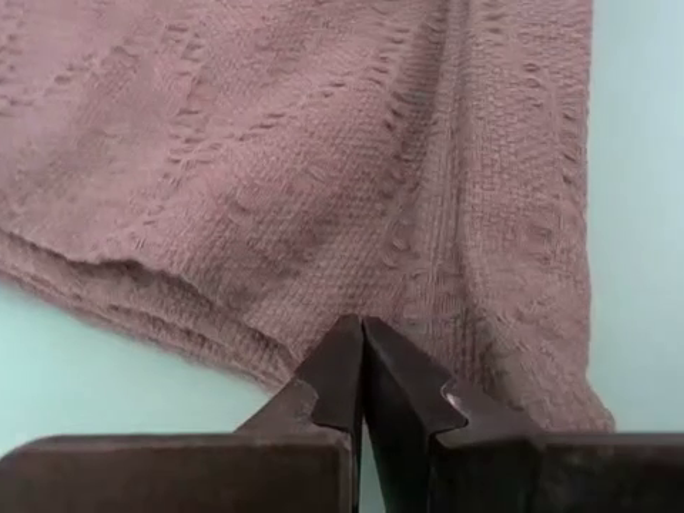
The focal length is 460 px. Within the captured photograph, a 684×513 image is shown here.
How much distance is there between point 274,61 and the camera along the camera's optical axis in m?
0.139

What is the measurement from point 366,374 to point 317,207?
0.155 ft

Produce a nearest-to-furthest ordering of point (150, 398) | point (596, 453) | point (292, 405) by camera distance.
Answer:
1. point (596, 453)
2. point (292, 405)
3. point (150, 398)

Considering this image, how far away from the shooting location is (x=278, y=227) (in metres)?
0.116

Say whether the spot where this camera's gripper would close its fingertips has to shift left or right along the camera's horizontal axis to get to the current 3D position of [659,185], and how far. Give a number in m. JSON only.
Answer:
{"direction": "right", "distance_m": 0.083}

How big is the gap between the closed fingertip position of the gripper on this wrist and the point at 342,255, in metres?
0.023

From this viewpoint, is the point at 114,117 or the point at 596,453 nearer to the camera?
the point at 596,453

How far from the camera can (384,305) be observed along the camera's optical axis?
0.375ft

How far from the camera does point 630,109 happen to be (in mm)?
140

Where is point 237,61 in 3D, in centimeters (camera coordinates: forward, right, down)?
(13.8, -3.2, -5.9)

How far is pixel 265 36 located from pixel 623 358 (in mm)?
132

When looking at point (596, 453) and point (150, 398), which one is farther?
point (150, 398)

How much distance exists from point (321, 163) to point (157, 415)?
7.7 centimetres

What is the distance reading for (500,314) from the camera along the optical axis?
10.3 cm

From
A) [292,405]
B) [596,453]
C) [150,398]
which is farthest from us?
[150,398]

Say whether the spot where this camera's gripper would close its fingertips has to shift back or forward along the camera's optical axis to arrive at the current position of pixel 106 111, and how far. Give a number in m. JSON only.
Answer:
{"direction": "forward", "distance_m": 0.027}

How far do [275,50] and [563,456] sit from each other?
13.5 cm

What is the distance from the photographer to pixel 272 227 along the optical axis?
0.116 metres

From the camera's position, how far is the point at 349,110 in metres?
0.125

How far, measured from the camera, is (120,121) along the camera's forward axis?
5.38 inches

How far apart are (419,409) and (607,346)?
74 mm

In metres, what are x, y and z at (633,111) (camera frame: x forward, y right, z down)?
(0.140, 0.085, -0.042)

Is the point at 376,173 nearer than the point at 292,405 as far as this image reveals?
No

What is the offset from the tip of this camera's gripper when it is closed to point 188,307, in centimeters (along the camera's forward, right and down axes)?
(0.8, -4.4, -0.7)

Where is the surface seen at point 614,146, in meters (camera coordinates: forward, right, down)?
(0.136, 0.078, -0.031)

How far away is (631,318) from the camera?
4.66 inches

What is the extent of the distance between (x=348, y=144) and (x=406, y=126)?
0.019 metres
